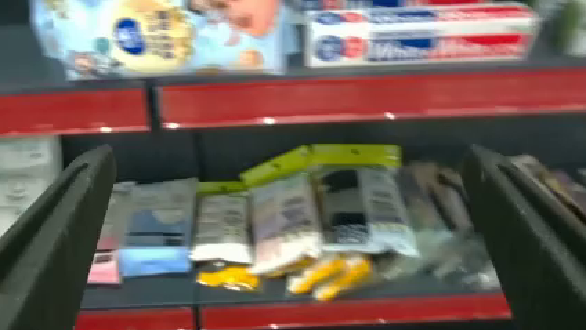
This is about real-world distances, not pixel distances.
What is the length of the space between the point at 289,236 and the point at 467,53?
38.5 centimetres

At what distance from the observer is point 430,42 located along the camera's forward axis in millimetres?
432

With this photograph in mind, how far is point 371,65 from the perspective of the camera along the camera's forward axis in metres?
0.435

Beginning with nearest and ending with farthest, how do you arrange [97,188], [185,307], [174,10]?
[97,188] → [174,10] → [185,307]

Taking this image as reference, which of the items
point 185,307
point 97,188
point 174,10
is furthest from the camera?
point 185,307

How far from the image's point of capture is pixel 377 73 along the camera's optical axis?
1.396 ft

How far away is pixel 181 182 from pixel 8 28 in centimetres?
40.0

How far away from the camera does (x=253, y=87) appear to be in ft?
1.364

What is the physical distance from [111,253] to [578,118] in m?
0.852

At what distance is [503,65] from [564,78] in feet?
0.195

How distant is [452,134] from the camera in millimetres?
848

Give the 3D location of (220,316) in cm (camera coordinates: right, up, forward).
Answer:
(-11.8, -24.3, 70.0)

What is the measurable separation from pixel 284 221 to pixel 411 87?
0.373m

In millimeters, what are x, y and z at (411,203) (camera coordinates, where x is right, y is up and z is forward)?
(195, -68, 785)

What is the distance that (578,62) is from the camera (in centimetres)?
45.0

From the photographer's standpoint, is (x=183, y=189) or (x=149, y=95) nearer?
(x=149, y=95)

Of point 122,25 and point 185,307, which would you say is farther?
point 185,307

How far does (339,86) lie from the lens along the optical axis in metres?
0.424

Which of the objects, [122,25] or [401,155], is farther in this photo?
[401,155]

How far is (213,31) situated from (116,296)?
499mm

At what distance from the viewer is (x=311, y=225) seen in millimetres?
716

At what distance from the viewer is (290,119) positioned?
429 millimetres

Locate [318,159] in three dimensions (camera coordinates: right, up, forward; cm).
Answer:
(4.0, 0.7, 80.3)
